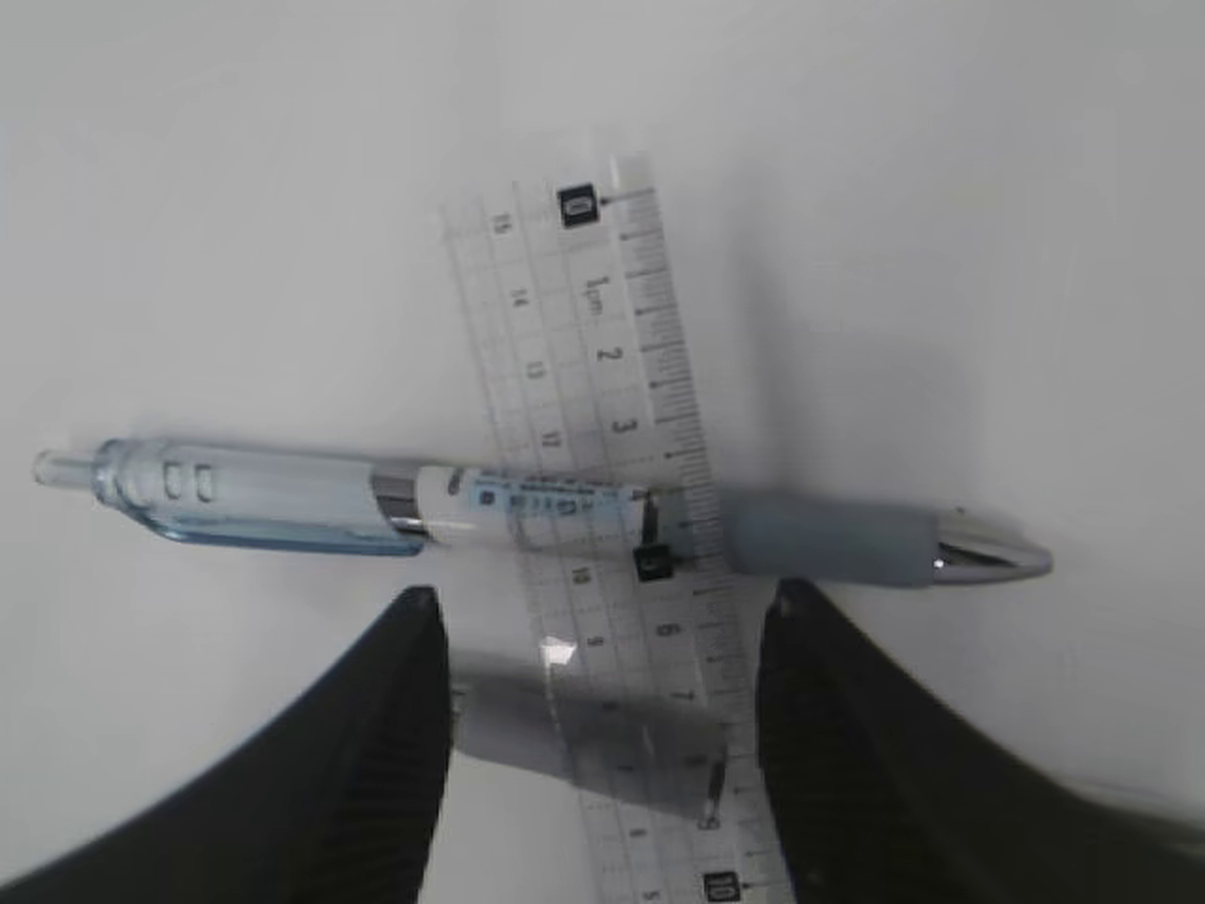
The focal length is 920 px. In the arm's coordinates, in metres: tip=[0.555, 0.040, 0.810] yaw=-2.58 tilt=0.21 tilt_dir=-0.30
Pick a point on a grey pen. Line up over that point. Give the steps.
Grey pen: pixel (829, 537)
Spot straight below the gripper: (608, 567)
Offset right in the picture ≈ 0.032 m
Offset up in the picture ≈ 0.007 m
Picture right, in the arm's axes = (cos(yaw), sin(yaw)) = (cos(-2.58), sin(-2.58)) = (-0.846, -0.533)
Picture up, in the arm's axes = (-sin(yaw), cos(yaw)) = (0.533, -0.846)
Move = offset right · picture right + offset up · picture up = 0.032 · (-0.846, -0.533) + 0.007 · (0.533, -0.846) = (-0.023, -0.023) m
Target = tip + move = (0.555, 0.040) + (-0.023, -0.023) = (0.532, 0.017) m
Distance to move = √((-0.023)² + (-0.023)²) = 0.033 m
Already lined up (within 0.02 m)? 0.033 ≥ 0.02, so no
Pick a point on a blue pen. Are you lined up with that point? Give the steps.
Blue pen: pixel (264, 492)
Spot straight below the gripper: (608, 567)
Offset right in the picture ≈ -0.051 m
Offset up in the picture ≈ 0.009 m
Picture right, in the arm's axes = (cos(yaw), sin(yaw)) = (cos(-2.58), sin(-2.58)) = (-0.846, -0.533)
Picture up, in the arm's axes = (-sin(yaw), cos(yaw)) = (0.533, -0.846)
Move = offset right · picture right + offset up · picture up = -0.051 · (-0.846, -0.533) + 0.009 · (0.533, -0.846) = (0.048, 0.020) m
Target = tip + move = (0.555, 0.040) + (0.048, 0.020) = (0.603, 0.060) m
Distance to move = √(0.048² + 0.020²) = 0.052 m
Lined up (within 0.02 m)? 0.052 ≥ 0.02, so no
